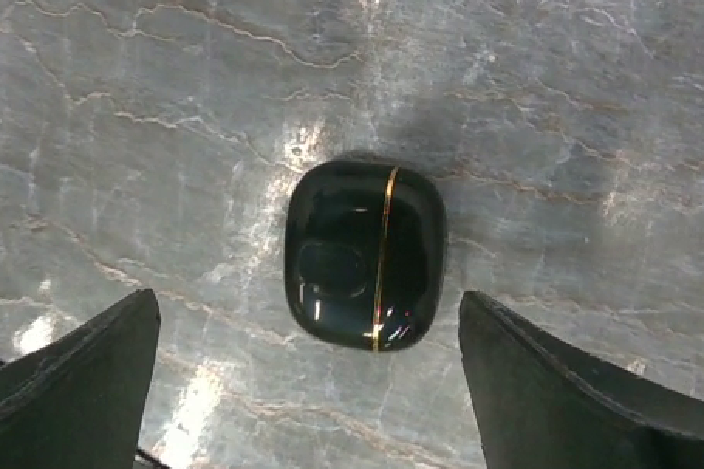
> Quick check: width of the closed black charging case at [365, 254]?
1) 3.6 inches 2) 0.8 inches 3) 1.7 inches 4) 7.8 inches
3) 1.7 inches
